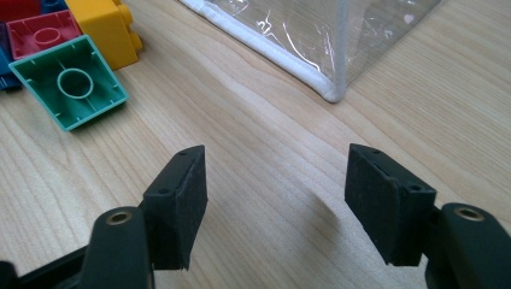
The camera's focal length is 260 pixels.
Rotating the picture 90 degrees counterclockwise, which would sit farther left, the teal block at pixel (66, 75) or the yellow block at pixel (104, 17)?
The yellow block

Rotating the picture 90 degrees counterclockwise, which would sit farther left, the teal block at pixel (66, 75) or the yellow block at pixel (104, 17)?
The yellow block

